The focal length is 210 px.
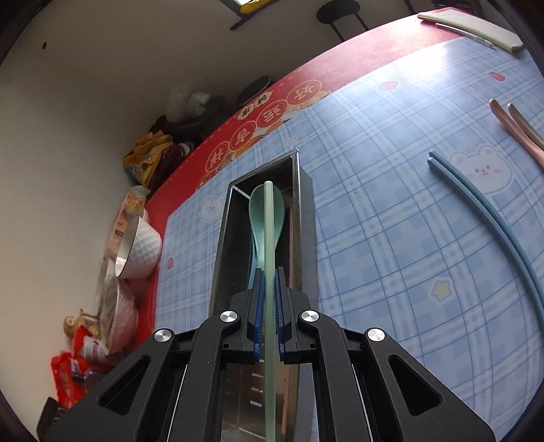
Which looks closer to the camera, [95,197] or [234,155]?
[234,155]

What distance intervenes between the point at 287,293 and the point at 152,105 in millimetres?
1341

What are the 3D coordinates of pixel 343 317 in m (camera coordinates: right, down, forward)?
(0.057, 0.069, 0.141)

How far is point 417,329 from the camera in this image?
0.102 meters

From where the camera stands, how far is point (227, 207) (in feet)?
0.745

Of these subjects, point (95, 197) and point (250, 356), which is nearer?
point (250, 356)

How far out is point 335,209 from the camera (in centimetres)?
18.6

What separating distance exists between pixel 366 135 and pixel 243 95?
0.994 m

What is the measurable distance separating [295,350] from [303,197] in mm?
138

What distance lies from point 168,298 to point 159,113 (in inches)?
46.18

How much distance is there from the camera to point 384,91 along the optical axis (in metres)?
0.197

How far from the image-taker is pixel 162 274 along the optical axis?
1.204 feet

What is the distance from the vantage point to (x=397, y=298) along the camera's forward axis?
4.77 inches

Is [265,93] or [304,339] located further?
[265,93]

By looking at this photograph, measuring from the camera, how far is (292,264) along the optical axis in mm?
152

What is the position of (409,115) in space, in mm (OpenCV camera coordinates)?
(151, -118, 164)

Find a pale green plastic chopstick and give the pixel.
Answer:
(269, 238)

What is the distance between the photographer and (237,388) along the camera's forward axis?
164mm
